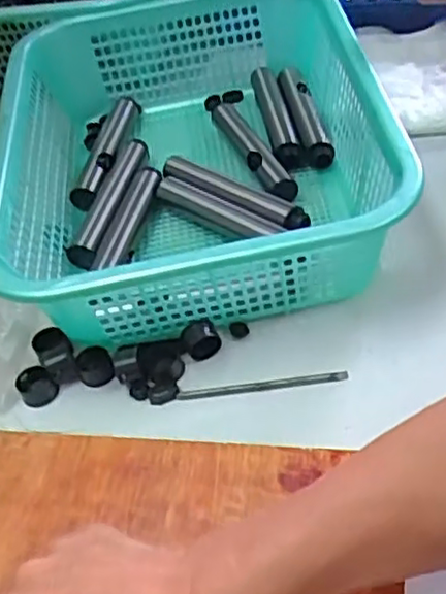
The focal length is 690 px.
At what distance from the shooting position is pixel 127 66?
2.292 feet

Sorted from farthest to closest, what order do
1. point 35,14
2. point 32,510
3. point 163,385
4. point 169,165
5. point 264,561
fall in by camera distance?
point 35,14
point 169,165
point 163,385
point 32,510
point 264,561

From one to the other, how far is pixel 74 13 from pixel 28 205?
8.84 inches

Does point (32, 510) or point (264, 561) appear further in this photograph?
point (32, 510)

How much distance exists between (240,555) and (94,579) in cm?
7.2

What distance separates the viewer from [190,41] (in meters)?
0.688

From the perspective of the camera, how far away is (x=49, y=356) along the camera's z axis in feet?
1.684

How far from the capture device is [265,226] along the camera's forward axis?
1.826ft

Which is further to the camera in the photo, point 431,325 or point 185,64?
point 185,64

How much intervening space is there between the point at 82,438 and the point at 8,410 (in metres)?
0.075

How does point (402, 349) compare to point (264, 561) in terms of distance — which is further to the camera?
point (402, 349)

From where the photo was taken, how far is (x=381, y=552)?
306 millimetres

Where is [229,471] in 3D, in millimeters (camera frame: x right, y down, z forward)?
(4, 107, 421)

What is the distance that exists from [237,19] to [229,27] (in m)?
0.012

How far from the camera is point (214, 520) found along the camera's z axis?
1.311ft

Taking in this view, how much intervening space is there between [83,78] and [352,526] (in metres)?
0.537

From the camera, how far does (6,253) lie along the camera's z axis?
0.491 m

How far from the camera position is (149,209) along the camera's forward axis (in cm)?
60.1

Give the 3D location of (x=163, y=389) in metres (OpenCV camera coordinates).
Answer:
(-0.041, 0.065, 0.485)

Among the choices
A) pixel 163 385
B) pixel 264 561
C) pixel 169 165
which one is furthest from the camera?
pixel 169 165

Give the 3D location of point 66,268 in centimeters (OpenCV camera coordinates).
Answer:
(-12.3, -2.2, 56.5)

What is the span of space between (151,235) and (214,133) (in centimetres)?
14.3

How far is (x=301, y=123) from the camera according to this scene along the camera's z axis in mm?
658
